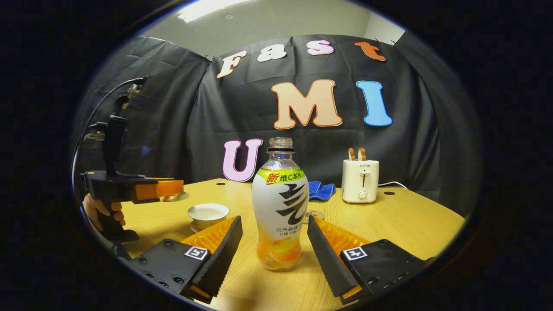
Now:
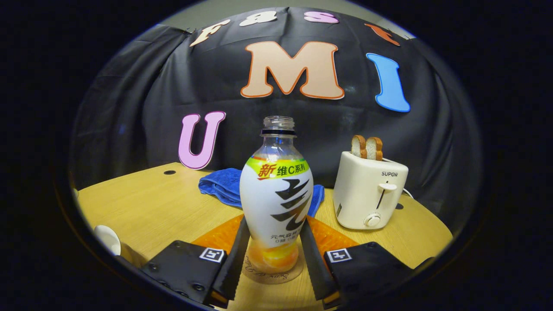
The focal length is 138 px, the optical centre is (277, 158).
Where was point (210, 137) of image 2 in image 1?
[251, 158]
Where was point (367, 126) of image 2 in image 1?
[360, 141]
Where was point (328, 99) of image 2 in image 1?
[331, 126]
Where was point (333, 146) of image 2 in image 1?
[338, 158]
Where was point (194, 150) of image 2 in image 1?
[237, 168]
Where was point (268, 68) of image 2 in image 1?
[290, 106]
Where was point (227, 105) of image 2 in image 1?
[263, 134]
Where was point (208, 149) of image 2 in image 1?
[251, 167]
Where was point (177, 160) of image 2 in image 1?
[222, 175]
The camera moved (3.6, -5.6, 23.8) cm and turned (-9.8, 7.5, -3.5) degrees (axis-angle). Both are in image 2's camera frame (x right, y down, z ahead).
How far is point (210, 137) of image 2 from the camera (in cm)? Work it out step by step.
Same point in image 1: (251, 158)
Lens distortion: too large to triangulate
Depth by eye: about 53.0 cm
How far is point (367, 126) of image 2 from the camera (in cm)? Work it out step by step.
Same point in image 1: (360, 141)
Lens distortion: too large to triangulate
Depth by eye: about 38.6 cm
